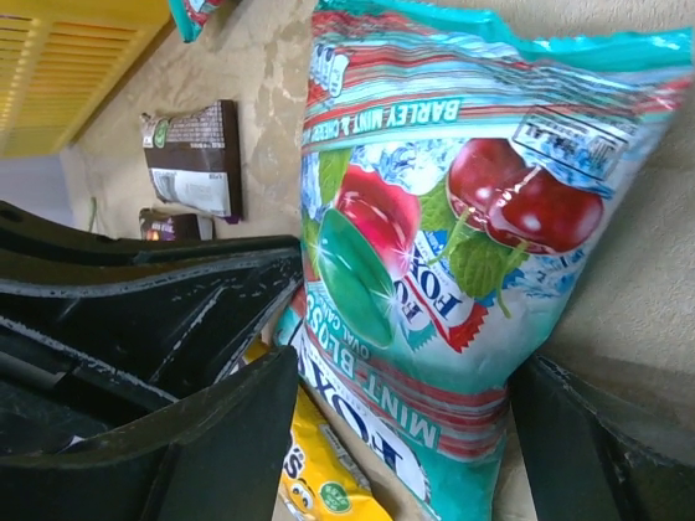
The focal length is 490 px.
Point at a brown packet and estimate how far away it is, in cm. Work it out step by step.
Position in the image: (191, 150)
Edge pixels: (189, 114), (195, 208)
Size in pixels = sqrt((195 - 189)^2 + (208 - 114)^2) = 94 px
Physical size: about 4.9 cm
Distance from the camera = focal length * physical size / size in pixels = 490 * 4.9 / 94 = 25.5 cm
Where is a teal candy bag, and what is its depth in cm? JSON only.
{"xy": [475, 153], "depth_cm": 10.9}
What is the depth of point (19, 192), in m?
0.585
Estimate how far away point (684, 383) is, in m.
0.117
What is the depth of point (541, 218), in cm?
10.4
